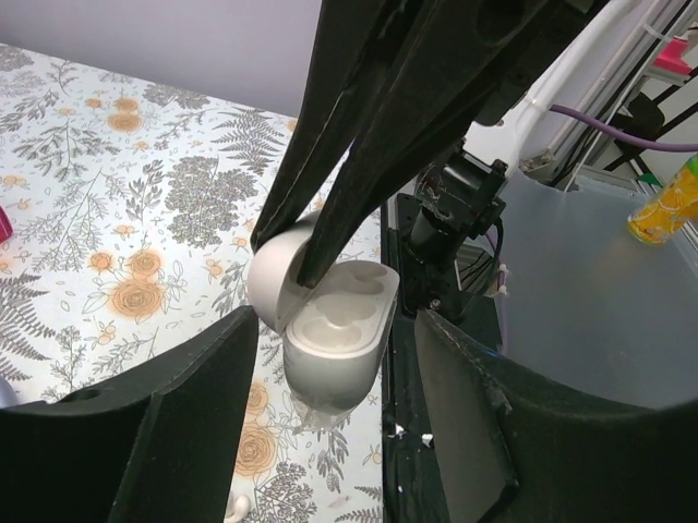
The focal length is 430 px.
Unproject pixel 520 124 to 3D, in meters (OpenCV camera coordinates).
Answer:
(0.166, -0.129, 0.390)

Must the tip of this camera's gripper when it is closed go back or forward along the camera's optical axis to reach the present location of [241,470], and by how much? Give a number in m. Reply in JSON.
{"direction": "forward", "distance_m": 0.170}

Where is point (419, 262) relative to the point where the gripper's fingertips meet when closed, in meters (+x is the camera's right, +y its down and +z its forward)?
(0.094, -0.022, 0.354)

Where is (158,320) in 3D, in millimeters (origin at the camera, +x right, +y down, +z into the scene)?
(-162, 49, 381)

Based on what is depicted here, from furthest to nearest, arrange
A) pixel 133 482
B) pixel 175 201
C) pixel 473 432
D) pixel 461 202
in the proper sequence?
pixel 175 201
pixel 461 202
pixel 473 432
pixel 133 482

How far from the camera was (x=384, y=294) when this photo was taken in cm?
12.8

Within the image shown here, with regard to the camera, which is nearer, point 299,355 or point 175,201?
point 299,355

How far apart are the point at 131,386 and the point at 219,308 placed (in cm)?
33.5

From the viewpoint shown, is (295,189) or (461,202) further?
(461,202)

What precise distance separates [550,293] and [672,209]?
0.27m

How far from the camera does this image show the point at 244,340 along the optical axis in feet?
0.43

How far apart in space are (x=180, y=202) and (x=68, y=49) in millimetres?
370

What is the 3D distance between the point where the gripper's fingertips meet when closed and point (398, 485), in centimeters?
25.6

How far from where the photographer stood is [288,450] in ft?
1.11

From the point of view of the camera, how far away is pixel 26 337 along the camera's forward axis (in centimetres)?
34.2

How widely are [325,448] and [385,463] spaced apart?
5.2 cm

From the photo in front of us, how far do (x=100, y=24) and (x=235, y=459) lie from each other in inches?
27.64

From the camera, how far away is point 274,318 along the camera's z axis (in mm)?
103

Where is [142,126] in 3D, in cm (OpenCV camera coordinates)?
(-25.7, -18.0, 55.1)

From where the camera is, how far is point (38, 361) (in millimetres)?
332

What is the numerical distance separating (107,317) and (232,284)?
0.374ft

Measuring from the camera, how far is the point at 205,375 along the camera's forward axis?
0.305ft

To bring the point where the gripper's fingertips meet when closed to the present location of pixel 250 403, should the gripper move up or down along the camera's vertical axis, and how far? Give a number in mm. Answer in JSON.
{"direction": "down", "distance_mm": 97}

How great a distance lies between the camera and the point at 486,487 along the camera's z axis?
7.7cm

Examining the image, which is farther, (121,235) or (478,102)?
(121,235)

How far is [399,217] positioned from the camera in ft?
1.82

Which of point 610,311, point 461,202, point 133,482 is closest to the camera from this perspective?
point 133,482
